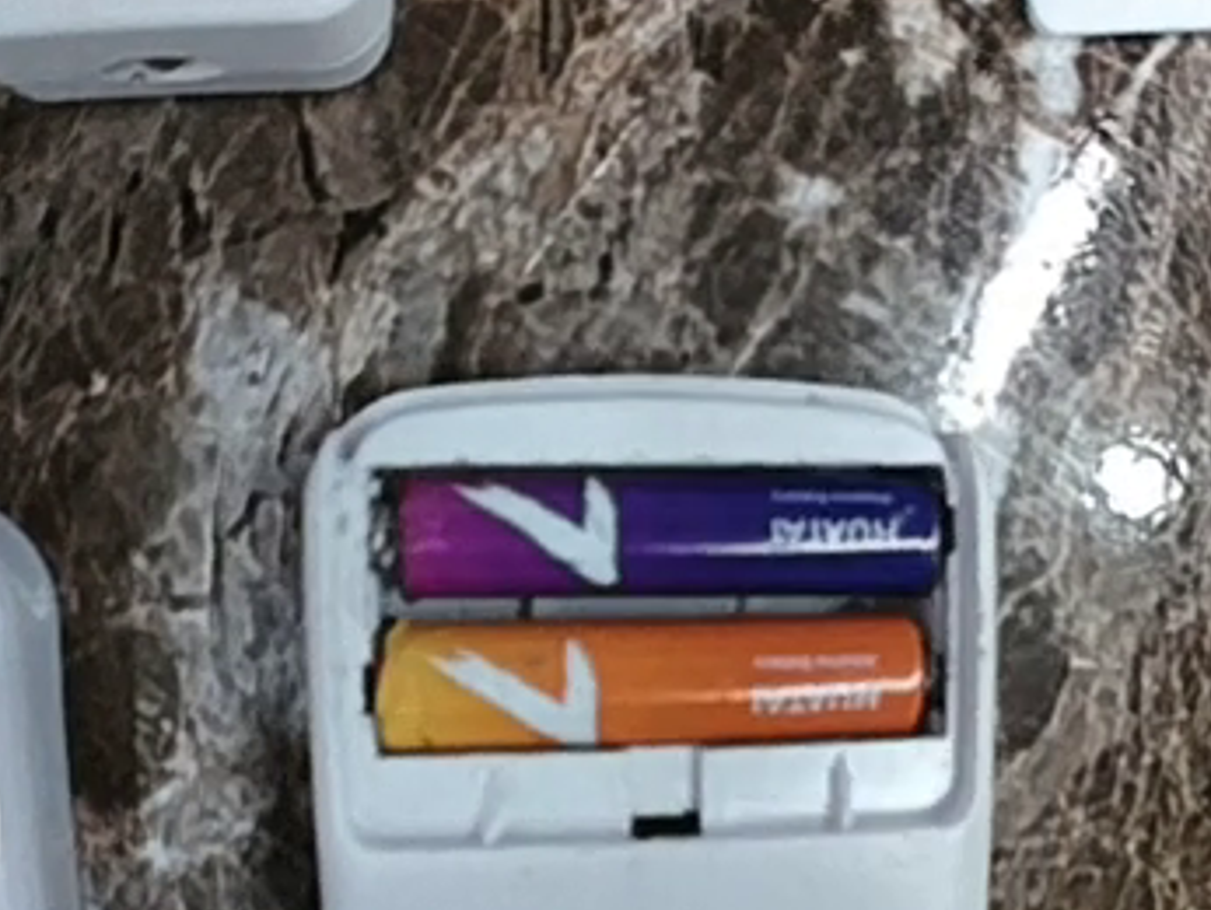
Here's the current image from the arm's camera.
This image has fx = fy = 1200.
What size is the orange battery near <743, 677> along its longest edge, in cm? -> 4.2 cm
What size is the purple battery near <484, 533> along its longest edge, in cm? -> 4.2 cm
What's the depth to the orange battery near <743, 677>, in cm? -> 9.1 cm
